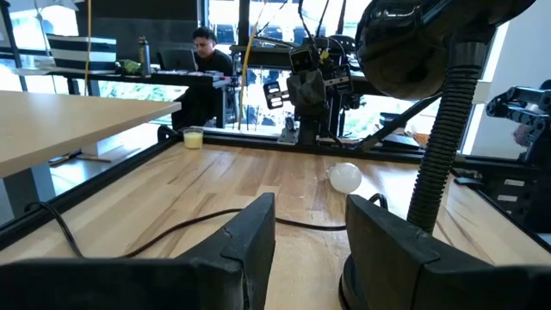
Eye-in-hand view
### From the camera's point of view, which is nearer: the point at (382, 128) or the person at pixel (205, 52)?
That's the point at (382, 128).

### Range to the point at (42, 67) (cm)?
Maybe 216.4 centimetres.

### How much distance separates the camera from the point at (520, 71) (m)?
That's 2.363 metres.

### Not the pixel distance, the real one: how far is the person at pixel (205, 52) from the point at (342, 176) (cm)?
They're about 212.2 centimetres apart.

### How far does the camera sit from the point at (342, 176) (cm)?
It's roughly 54.2 centimetres from the lens.

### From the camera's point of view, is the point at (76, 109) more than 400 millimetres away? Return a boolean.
True

